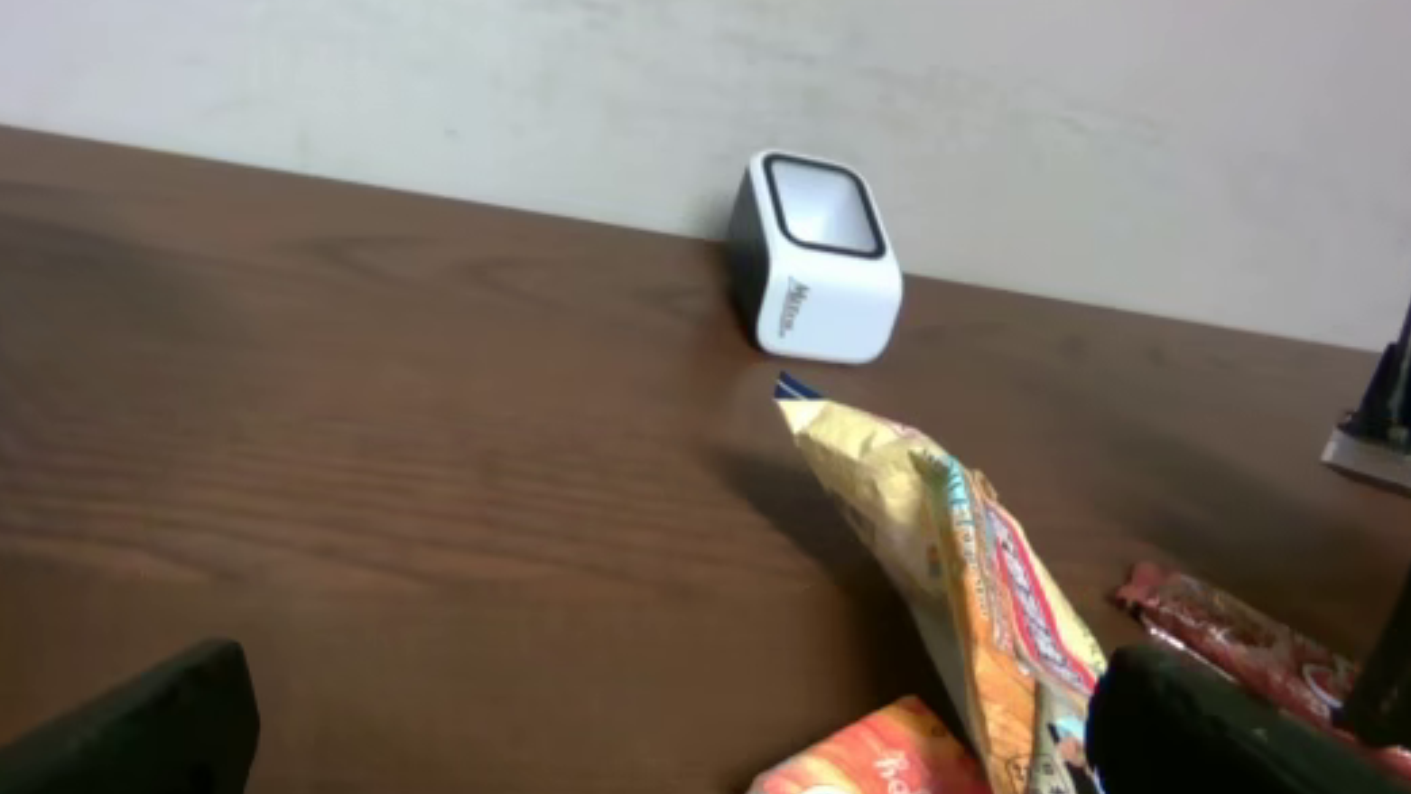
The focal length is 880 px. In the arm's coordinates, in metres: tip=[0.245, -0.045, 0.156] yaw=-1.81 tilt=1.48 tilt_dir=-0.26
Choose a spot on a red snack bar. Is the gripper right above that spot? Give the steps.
Red snack bar: at (1271, 659)
Spot straight below the gripper: below the picture
Gap right in the picture ≈ 0.320 m
Gap up in the picture ≈ 0.203 m
Picture right, in the arm's axes = (cos(yaw), sin(yaw)) = (cos(-1.81), sin(-1.81)) = (-0.237, -0.972)
Picture up, in the arm's axes = (-sin(yaw), cos(yaw)) = (0.972, -0.237)
Move = gap right × picture right + gap up × picture up = 0.320 × (-0.237, -0.972) + 0.203 × (0.972, -0.237) = (0.121, -0.359) m
Goal = tip + move = (0.245, -0.045) + (0.121, -0.359) = (0.366, -0.404) m
Distance to move = √(0.121² + (-0.359)²) = 0.379 m
Lined up (within 0.02 m)? 0.379 ≥ 0.02, so no
